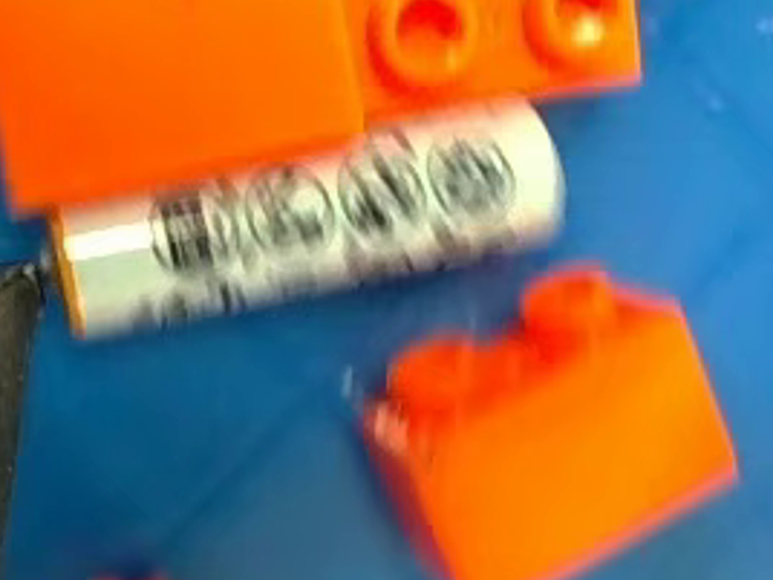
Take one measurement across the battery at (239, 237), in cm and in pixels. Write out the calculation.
Actual size ≈ 4.8 cm
Edge pixels: (57, 280), (558, 164)
Apparent size = sqrt((558 - 57)^2 + (280 - 164)^2) = 514 px
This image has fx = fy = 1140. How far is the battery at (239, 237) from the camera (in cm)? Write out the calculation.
Depth = focal length * actual size / apparent size = 1140 * 4.8 / 514 = 10.6 cm
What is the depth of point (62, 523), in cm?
11.0
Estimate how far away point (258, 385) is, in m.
0.116
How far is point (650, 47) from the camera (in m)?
0.125
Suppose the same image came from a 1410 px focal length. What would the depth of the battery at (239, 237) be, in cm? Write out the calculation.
Depth = focal length * actual size / apparent size = 1410 * 4.8 / 514 = 13.2 cm
